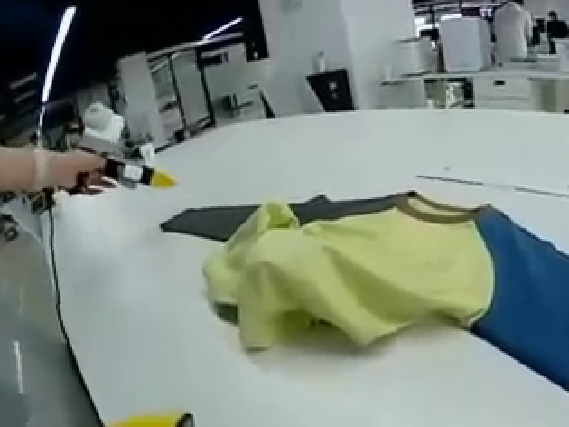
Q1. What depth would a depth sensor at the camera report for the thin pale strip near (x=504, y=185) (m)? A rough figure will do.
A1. 0.5 m

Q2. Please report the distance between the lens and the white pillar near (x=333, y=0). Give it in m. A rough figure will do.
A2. 2.8 m

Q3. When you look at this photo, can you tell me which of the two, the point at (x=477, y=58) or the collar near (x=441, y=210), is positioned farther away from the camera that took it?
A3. the point at (x=477, y=58)

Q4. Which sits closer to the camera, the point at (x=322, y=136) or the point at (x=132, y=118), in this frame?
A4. the point at (x=322, y=136)

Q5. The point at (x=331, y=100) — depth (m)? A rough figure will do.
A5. 2.9 m

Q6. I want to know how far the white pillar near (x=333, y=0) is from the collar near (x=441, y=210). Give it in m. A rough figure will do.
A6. 2.9 m

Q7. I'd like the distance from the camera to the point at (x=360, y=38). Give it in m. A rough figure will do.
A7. 2.9 m

